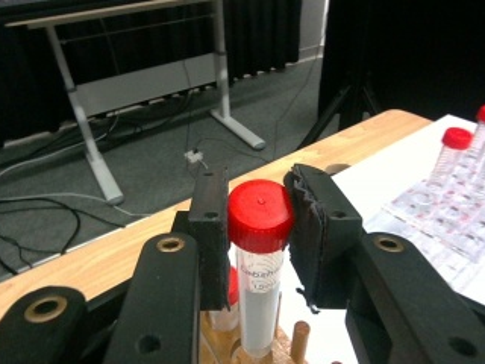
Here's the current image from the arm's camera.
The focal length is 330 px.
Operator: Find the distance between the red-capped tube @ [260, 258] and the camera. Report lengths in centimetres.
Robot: ~8.9 cm
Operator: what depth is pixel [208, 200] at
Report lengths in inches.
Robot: ~3.3 in
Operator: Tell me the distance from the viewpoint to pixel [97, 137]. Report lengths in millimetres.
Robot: ~1790 mm
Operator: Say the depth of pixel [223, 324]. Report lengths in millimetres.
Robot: ~188 mm
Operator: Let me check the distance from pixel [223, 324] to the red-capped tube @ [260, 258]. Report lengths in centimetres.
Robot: ~11.8 cm
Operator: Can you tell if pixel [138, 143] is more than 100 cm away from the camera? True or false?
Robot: true
